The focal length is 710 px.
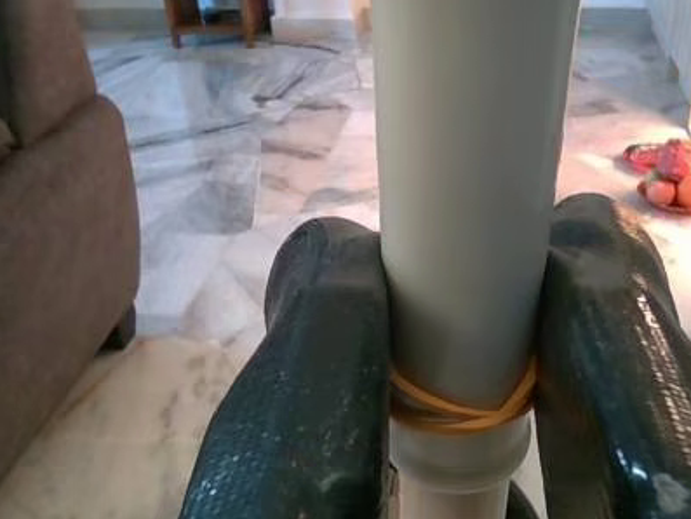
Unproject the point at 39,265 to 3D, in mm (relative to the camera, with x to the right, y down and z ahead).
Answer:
(-389, 6, 941)

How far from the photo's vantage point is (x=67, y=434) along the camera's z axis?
114.7 cm

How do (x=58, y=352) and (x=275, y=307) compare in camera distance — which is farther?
(x=58, y=352)

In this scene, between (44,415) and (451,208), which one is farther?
(44,415)

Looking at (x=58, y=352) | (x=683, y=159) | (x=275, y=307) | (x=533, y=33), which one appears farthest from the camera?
(x=683, y=159)

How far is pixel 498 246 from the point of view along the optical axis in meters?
0.076

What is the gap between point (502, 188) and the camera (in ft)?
0.238

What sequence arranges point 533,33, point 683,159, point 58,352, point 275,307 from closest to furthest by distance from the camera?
point 533,33
point 275,307
point 58,352
point 683,159

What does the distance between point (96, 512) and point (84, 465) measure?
95 mm

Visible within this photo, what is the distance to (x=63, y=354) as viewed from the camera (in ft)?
3.426

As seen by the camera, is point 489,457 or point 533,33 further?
point 489,457

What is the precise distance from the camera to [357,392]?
0.215 feet

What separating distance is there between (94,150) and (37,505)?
1.647 feet

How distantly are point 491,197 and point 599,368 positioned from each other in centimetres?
2.0

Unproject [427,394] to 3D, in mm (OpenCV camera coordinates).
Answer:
(10, 17, 89)

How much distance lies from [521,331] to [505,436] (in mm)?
17

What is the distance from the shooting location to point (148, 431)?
1.138 meters

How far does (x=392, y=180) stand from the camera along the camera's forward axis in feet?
0.254

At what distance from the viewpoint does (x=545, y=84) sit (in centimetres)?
6.8

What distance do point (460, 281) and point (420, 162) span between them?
0.048 feet

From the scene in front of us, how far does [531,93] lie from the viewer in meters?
0.068

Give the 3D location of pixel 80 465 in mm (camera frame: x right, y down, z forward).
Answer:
(-386, 301, 1095)

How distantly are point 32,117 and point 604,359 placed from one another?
3.282 ft
